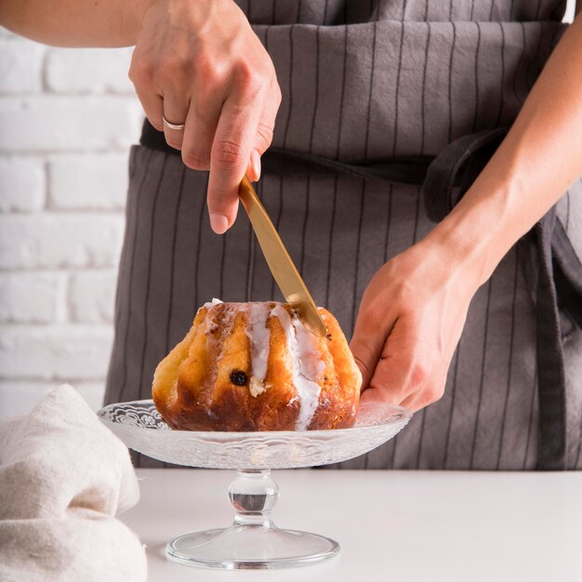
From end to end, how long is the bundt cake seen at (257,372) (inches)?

4.7 in.

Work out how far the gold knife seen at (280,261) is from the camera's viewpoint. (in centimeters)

85.2 cm.

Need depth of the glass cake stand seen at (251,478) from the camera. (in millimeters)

843 mm.

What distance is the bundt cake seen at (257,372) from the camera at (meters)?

0.834 m.

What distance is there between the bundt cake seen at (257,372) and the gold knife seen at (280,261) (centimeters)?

6.8 cm.

